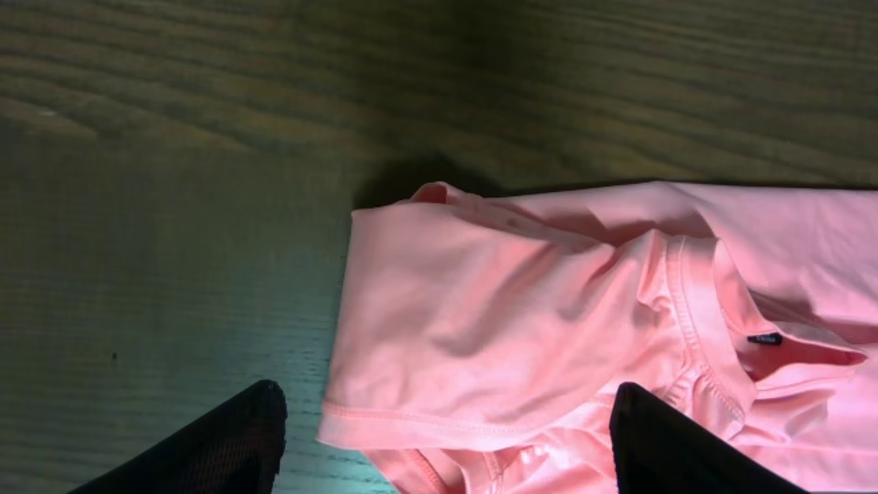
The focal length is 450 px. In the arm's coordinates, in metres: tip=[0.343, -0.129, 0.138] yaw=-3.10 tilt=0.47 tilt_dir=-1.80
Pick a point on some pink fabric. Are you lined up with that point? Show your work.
Pink fabric: pixel (531, 299)
Going straight down, the gripper lands at: (409, 322)
Gap right in the image ≈ 0.054 m
Gap up in the image ≈ 0.011 m
Image right, in the arm's axes = (cos(yaw), sin(yaw)) = (cos(-3.10), sin(-3.10)) = (-0.999, -0.042)
Image up, in the arm's axes = (-sin(yaw), cos(yaw)) = (0.042, -0.999)
Move = gap right × image right + gap up × image up = 0.054 × (-0.999, -0.042) + 0.011 × (0.042, -0.999) = (-0.053, -0.013) m
Target = tip + move = (0.343, -0.129) + (-0.053, -0.013) = (0.290, -0.142) m
Distance to move = √((-0.053)² + (-0.013)²) = 0.055 m
Lined up (within 0.02 m)? 0.055 ≥ 0.02, so no
